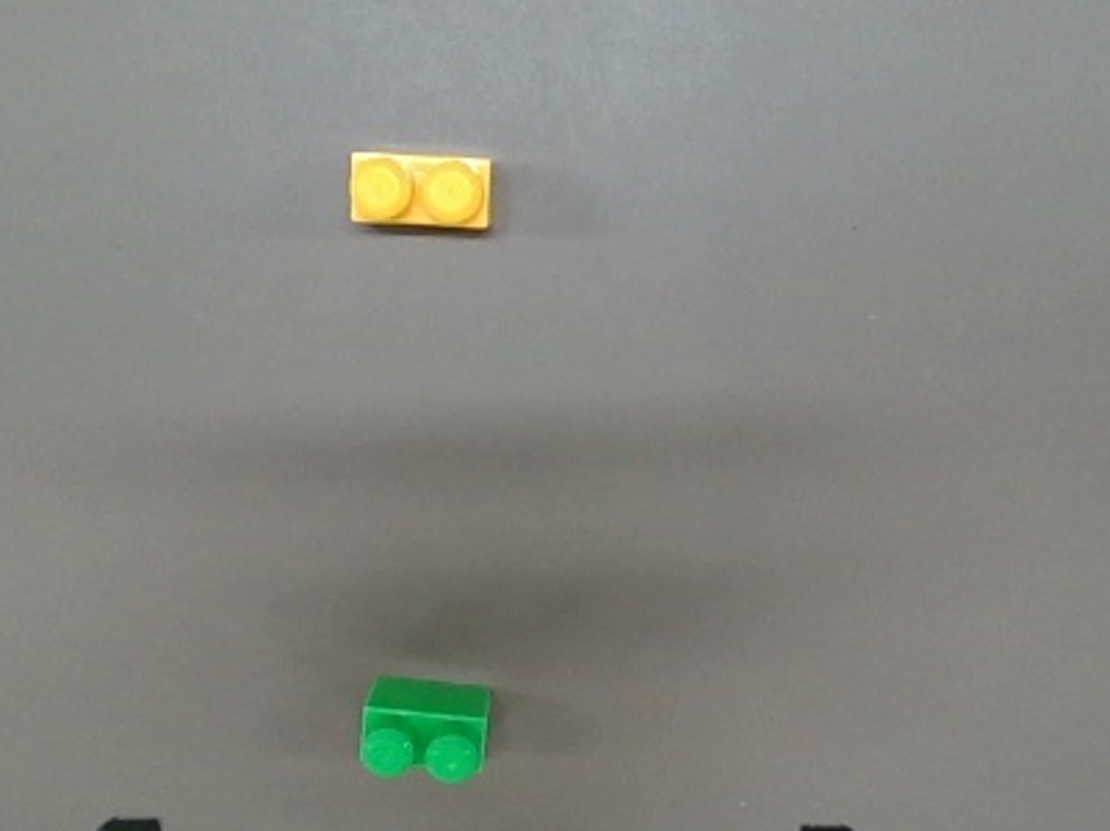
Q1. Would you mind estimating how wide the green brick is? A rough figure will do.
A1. 6 cm

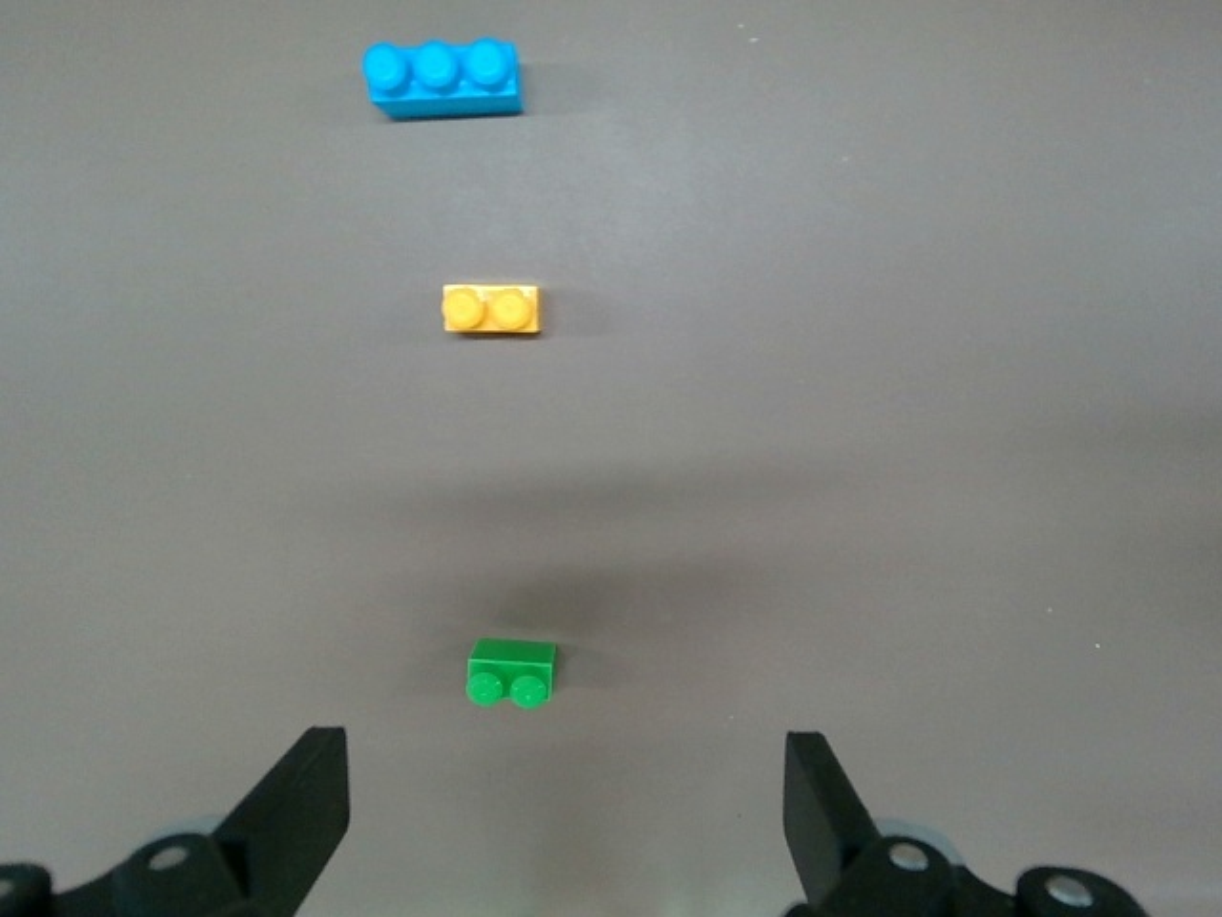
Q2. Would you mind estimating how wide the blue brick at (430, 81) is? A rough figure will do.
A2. 5 cm

